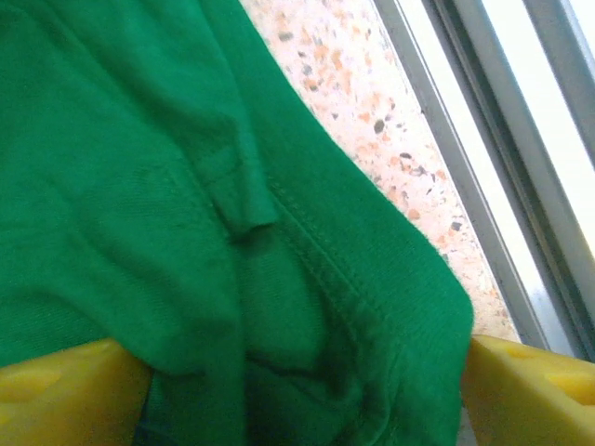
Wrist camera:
How far is the green cloth located at [187, 220] laterally from where the fingertips are? Use a full sentence.
Answer: The left/right gap between the gripper fingers and the green cloth located at [187, 220] measures 2.9 centimetres to the left.
How far is the green cloth located at [187, 220] from where the picture was taken? Use a full sentence.
Answer: The distance from the camera to the green cloth located at [187, 220] is 9.2 centimetres.
Measure how far the green cloth located at [187, 220] sits above or below the gripper's centerline in the wrist view. Use a full sentence.
Answer: Looking through the wrist camera, the vertical separation between the gripper's forward line and the green cloth located at [187, 220] is 3.2 centimetres up.
